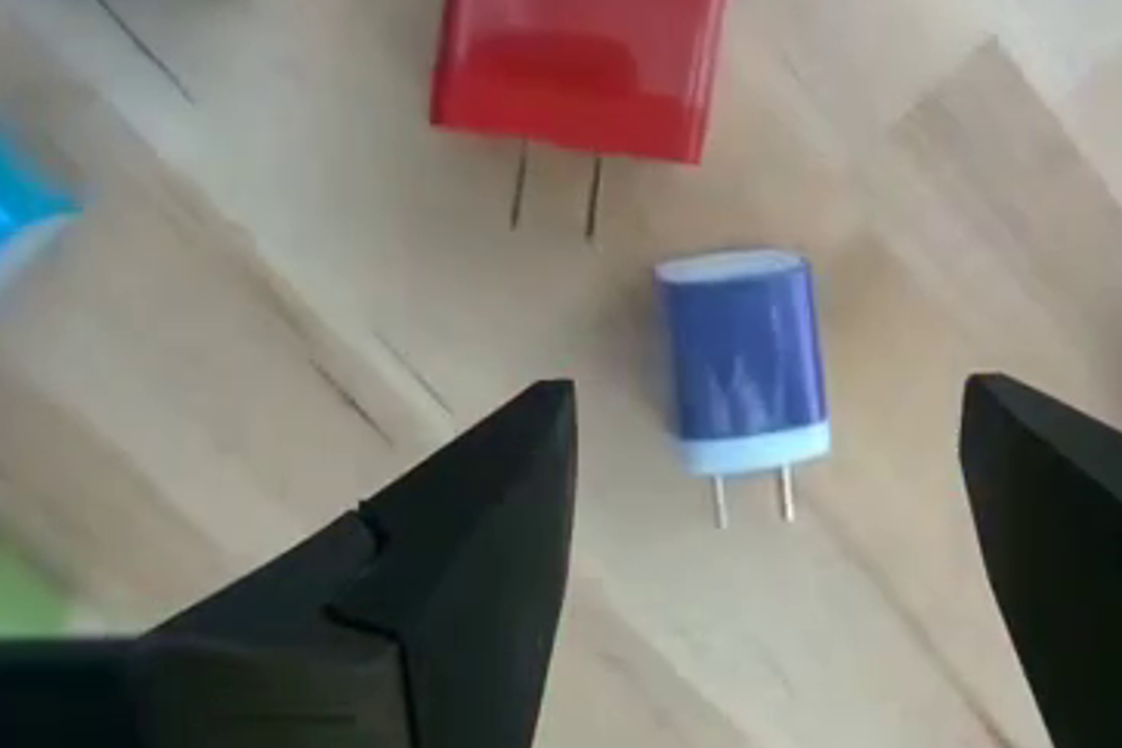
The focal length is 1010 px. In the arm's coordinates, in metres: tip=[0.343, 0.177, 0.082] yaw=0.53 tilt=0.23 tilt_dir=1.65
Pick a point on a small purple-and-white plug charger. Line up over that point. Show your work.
Small purple-and-white plug charger: pixel (740, 369)
Where the gripper would land: (722, 315)
Offset right in the image: about 0.003 m
Offset up in the image: about -0.010 m
Image right, in the arm's axes = (cos(yaw), sin(yaw)) = (cos(0.53), sin(0.53)) = (0.863, 0.506)
Image up, in the arm's axes = (-sin(yaw), cos(yaw)) = (-0.506, 0.863)
Move = offset right * image right + offset up * image up = 0.003 * (0.863, 0.506) + (-0.010) * (-0.506, 0.863) = (0.008, -0.007) m
Goal = tip + move = (0.343, 0.177) + (0.008, -0.007) = (0.351, 0.170) m
Distance to move = sqrt(0.008^2 + (-0.007)^2) = 0.011 m
Already lined up (within 0.02 m)? 0.011 < 0.02, so yes
